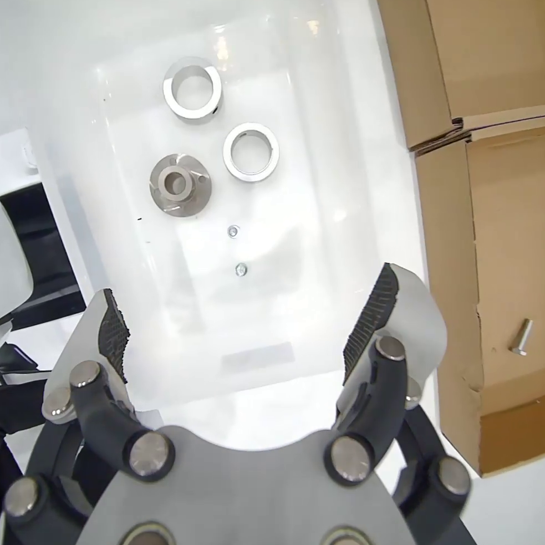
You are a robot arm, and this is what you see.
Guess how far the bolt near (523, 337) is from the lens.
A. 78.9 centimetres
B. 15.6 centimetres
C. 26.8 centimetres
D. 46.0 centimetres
C.
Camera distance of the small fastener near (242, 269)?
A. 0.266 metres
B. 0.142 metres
A.
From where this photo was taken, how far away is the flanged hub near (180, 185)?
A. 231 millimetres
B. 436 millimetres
A.
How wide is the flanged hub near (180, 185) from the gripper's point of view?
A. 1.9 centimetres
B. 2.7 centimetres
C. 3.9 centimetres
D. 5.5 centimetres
D.
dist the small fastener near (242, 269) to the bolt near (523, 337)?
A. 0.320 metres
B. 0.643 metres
A.
